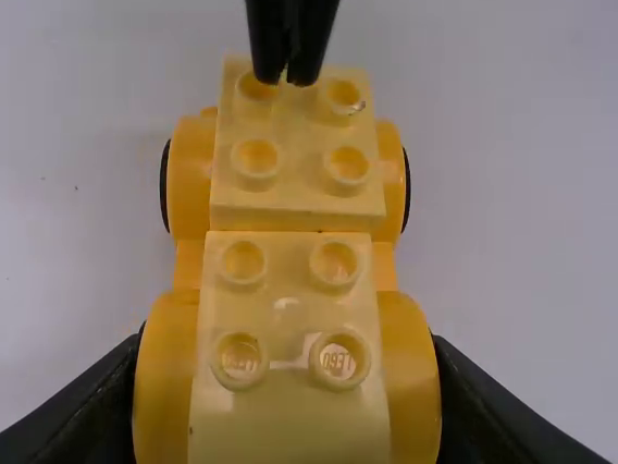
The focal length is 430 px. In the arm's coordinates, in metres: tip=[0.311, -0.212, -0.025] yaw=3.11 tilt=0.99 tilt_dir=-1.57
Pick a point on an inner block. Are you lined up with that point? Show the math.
Inner block: at (291, 306)
Going straight down, the gripper lands at: (281, 361)
Gap right in the image ≈ 0.003 m
Gap up in the image ≈ 0.004 m
Image right, in the arm's axes = (cos(yaw), sin(yaw)) = (cos(3.11), sin(3.11)) = (-1.000, 0.032)
Image up, in the arm's axes = (-sin(yaw), cos(yaw)) = (-0.032, -1.000)
Move = gap right * image right + gap up * image up = 0.003 * (-1.000, 0.032) + 0.004 * (-0.032, -1.000) = (-0.003, -0.004) m
Goal = tip + move = (0.311, -0.212) + (-0.003, -0.004) = (0.308, -0.216) m
Length of the move = sqrt((-0.003)^2 + (-0.004)^2) = 0.005 m
Lined up (within 0.02 m)? 0.005 < 0.02, so yes
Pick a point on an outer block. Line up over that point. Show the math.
Outer block: at (297, 149)
Going straight down, the gripper lands at: (281, 361)
Gap right in the image ≈ 0.005 m
Gap up in the image ≈ 0.033 m
Image right, in the arm's axes = (cos(yaw), sin(yaw)) = (cos(3.11), sin(3.11)) = (-1.000, 0.032)
Image up, in the arm's axes = (-sin(yaw), cos(yaw)) = (-0.032, -1.000)
Move = gap right * image right + gap up * image up = 0.005 * (-1.000, 0.032) + 0.033 * (-0.032, -1.000) = (-0.006, -0.033) m
Goal = tip + move = (0.311, -0.212) + (-0.006, -0.033) = (0.305, -0.245) m
Length of the move = sqrt((-0.006)^2 + (-0.033)^2) = 0.034 m
Lined up before the move (within 0.02 m)? 0.034 >= 0.02, so no
